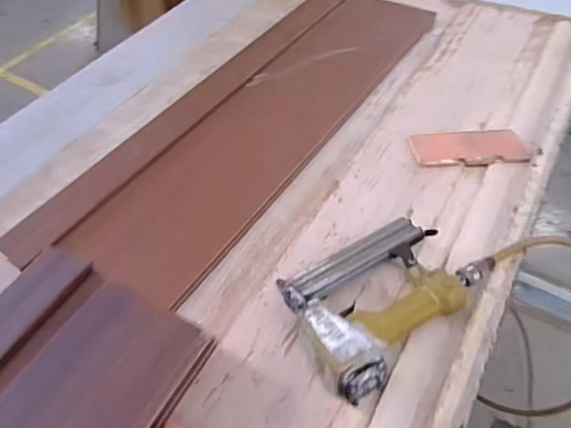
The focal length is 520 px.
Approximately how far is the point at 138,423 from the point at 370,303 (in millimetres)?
340

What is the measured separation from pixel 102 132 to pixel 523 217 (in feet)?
2.286

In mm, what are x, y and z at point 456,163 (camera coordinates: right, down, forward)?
(268, -85, 875)

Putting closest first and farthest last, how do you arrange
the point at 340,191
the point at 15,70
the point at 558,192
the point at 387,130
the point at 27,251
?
the point at 27,251 → the point at 340,191 → the point at 387,130 → the point at 558,192 → the point at 15,70

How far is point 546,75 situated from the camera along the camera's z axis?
104.3 cm

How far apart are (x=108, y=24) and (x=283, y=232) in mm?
1647

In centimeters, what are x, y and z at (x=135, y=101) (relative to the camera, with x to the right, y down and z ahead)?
(-30.7, -22.8, 99.8)

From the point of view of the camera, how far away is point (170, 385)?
49.7 cm

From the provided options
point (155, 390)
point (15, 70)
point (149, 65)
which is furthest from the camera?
point (15, 70)

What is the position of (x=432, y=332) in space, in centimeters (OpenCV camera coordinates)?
(17.4, 14.2, 68.2)

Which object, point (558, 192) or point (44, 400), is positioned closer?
point (44, 400)

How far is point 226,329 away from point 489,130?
572 mm

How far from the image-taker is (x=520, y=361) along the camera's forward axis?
1475mm

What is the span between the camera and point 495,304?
66.2 cm

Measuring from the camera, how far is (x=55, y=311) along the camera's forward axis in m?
0.558

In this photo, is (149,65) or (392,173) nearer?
(392,173)

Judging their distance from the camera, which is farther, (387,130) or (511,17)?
(511,17)

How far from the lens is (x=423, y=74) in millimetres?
1046

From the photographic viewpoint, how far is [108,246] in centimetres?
65.5

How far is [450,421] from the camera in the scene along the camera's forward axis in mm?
576

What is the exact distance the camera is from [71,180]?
836 millimetres

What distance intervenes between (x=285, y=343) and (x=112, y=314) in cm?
21.9

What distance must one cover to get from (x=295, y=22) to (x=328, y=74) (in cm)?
20.2
